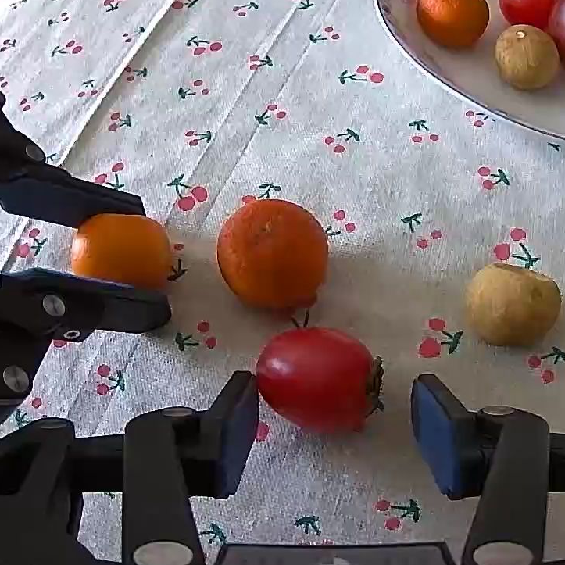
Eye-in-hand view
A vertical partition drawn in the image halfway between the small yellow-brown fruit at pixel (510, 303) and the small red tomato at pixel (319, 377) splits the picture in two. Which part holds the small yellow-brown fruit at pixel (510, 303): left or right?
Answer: right
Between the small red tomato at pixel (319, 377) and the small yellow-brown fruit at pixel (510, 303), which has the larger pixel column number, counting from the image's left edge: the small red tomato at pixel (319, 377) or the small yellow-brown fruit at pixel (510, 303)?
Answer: the small yellow-brown fruit
